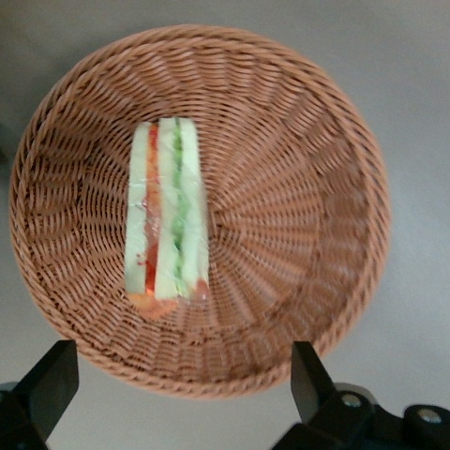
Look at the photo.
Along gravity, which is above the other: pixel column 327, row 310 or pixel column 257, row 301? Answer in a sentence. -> Of pixel column 327, row 310 and pixel column 257, row 301, pixel column 327, row 310 is higher.
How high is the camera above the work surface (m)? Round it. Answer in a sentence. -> The lens's height over the work surface is 0.32 m.
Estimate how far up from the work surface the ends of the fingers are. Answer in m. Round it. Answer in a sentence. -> To bring its tips level with the work surface, the hand must descend 0.18 m.
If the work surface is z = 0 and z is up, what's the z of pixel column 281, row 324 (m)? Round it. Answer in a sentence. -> Pixel column 281, row 324 is 0.03 m above the work surface.
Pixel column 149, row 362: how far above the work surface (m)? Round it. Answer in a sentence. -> Relative to the work surface, the height of pixel column 149, row 362 is 0.04 m.
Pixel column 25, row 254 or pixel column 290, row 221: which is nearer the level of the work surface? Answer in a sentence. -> The one that's lower is pixel column 290, row 221.
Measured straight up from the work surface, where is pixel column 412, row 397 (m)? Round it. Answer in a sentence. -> Relative to the work surface, the height of pixel column 412, row 397 is 0.00 m.
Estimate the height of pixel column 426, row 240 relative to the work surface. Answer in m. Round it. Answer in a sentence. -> Pixel column 426, row 240 is 0.00 m above the work surface.
